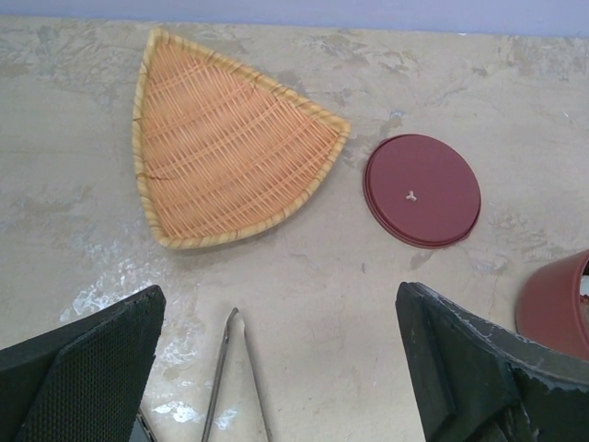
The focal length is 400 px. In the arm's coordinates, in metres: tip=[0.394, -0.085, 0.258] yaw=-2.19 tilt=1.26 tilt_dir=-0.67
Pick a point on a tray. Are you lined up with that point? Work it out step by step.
Tray: at (225, 157)
Going straight down, the gripper lands at: (254, 354)
Error right in the picture ≈ -0.043 m
Error up in the picture ≈ 0.202 m
Picture right, in the arm's axes = (cos(yaw), sin(yaw)) = (cos(-2.19), sin(-2.19)) = (-0.580, -0.814)
Picture up, in the arm's axes = (-sin(yaw), cos(yaw)) = (0.814, -0.580)
Move = error right × picture right + error up × picture up = -0.043 × (-0.580, -0.814) + 0.202 × (0.814, -0.580) = (0.189, -0.082) m
Goal = tip + move = (0.394, -0.085) + (0.189, -0.082) = (0.583, -0.167) m
Length of the move = √(0.189² + (-0.082)²) = 0.206 m
Lined up (within 0.02 m)? 0.206 ≥ 0.02, so no
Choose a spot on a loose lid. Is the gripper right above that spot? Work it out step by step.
Loose lid: at (421, 191)
Going straight down, the gripper lands at: (254, 354)
Error right in the picture ≈ 0.179 m
Error up in the picture ≈ 0.179 m
Picture right, in the arm's axes = (cos(yaw), sin(yaw)) = (cos(-2.19), sin(-2.19)) = (-0.580, -0.814)
Picture up, in the arm's axes = (-sin(yaw), cos(yaw)) = (0.814, -0.580)
Move = error right × picture right + error up × picture up = 0.179 × (-0.580, -0.814) + 0.179 × (0.814, -0.580) = (0.042, -0.250) m
Goal = tip + move = (0.394, -0.085) + (0.042, -0.250) = (0.436, -0.335) m
Length of the move = √(0.042² + (-0.250)²) = 0.254 m
Lined up (within 0.02 m)? 0.254 ≥ 0.02, so no
